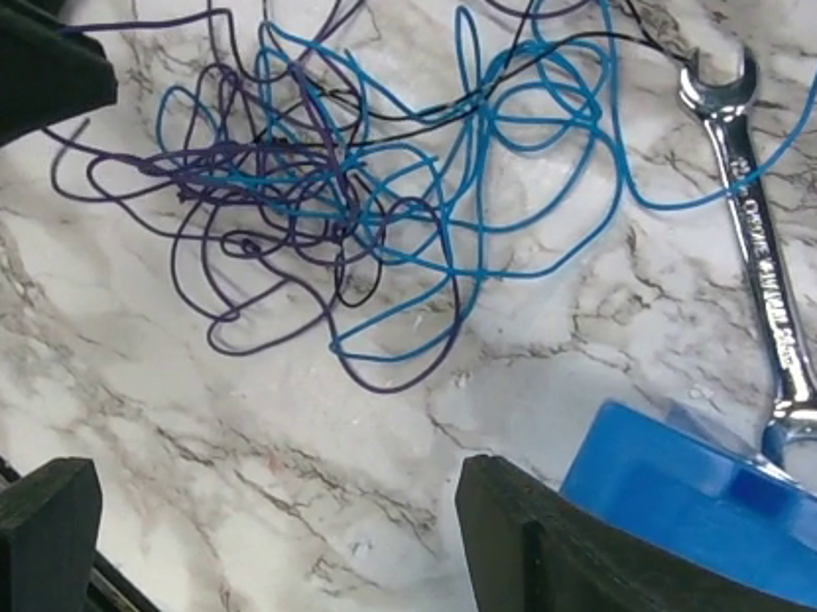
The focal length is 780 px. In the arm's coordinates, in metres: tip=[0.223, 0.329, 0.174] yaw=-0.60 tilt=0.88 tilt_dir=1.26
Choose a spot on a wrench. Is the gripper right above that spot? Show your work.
Wrench: at (804, 414)
Going straight down, the gripper lands at: (427, 408)
Gap right in the image ≈ 0.127 m
Gap up in the image ≈ 0.000 m
Image right, in the arm's axes = (cos(yaw), sin(yaw)) = (cos(-0.60), sin(-0.60)) = (0.825, -0.565)
Image up, in the arm's axes = (-sin(yaw), cos(yaw)) = (0.565, 0.825)
Move = gap right × image right + gap up × image up = 0.127 × (0.825, -0.565) + 0.000 × (0.565, 0.825) = (0.105, -0.072) m
Goal = tip + move = (0.223, 0.329) + (0.105, -0.072) = (0.328, 0.257) m
Distance to move = √(0.105² + (-0.072)²) = 0.127 m
Lined up (within 0.02 m)? 0.127 ≥ 0.02, so no
